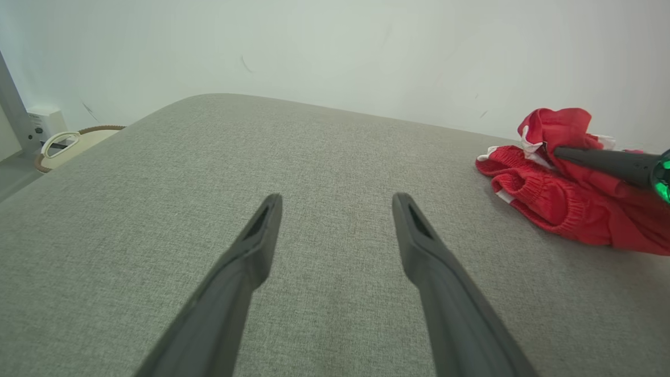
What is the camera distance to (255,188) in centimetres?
25.6

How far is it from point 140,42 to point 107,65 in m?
0.114

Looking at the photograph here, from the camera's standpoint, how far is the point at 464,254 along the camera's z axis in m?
0.227

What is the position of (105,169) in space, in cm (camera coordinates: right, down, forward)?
(-22.9, -1.9, 26.4)

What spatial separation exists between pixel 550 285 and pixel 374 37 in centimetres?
51.7

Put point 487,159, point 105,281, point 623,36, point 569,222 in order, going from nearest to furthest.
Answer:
point 105,281
point 569,222
point 487,159
point 623,36

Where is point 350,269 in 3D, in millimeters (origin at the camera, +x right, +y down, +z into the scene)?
(11, 59, 204)

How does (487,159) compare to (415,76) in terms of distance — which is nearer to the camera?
(487,159)

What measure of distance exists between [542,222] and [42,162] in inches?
35.20

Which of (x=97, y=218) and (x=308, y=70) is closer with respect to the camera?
(x=97, y=218)

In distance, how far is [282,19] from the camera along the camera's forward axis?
0.544 meters

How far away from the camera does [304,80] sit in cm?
60.8

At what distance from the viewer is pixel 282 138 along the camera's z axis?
1.106 ft

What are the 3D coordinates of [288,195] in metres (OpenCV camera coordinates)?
(-0.043, 0.007, 0.253)

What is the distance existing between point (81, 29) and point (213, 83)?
0.330 metres

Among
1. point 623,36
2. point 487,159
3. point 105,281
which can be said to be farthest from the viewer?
point 623,36

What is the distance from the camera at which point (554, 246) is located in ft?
0.806

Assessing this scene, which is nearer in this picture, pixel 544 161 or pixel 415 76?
pixel 544 161

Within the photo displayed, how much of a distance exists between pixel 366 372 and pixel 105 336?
0.152 m

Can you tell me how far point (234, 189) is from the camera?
0.253m

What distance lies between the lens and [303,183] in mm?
269

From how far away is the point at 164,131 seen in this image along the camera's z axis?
13.26 inches

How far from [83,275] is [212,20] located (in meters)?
0.568
